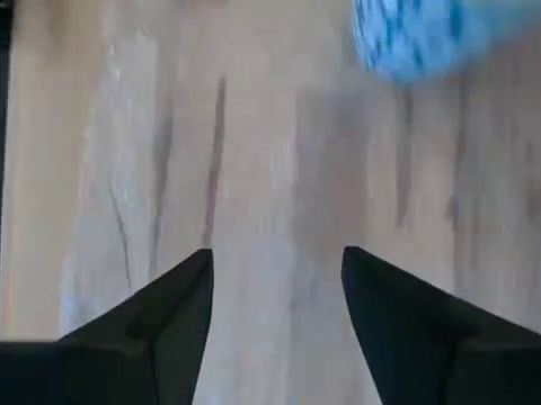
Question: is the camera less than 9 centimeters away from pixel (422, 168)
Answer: No

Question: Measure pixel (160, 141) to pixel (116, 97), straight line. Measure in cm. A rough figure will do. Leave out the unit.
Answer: 4

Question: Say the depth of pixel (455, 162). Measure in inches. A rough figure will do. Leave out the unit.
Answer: 9

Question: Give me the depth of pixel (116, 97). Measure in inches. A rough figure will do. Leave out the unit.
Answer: 9

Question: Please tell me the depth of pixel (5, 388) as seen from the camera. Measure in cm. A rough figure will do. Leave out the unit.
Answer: 3

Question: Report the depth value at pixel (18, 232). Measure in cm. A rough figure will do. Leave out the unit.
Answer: 22

